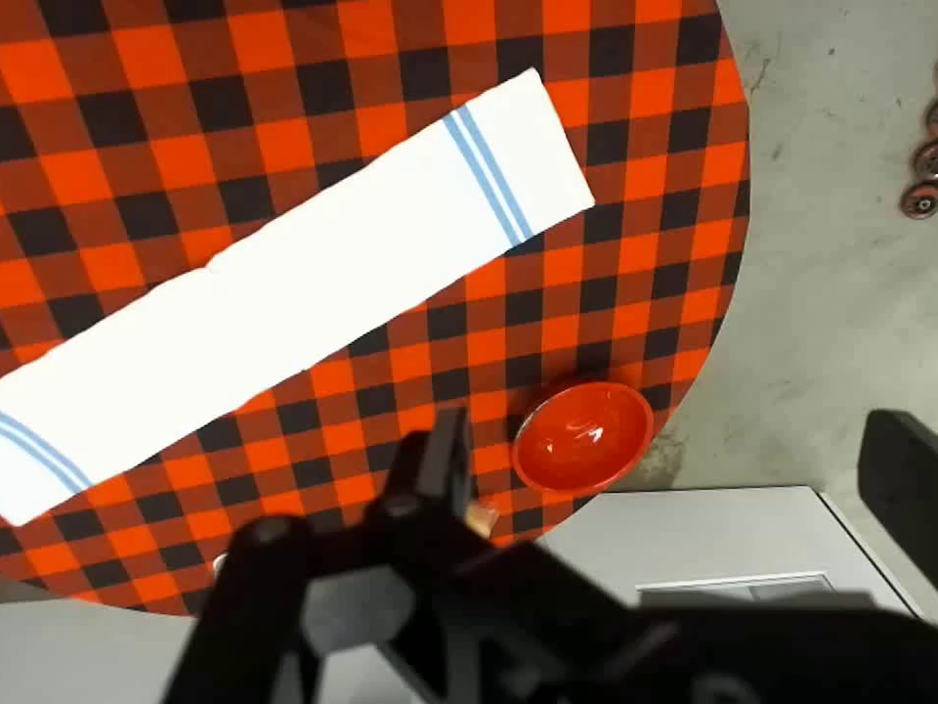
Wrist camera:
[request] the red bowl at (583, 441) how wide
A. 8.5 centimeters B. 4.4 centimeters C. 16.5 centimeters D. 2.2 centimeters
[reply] C.
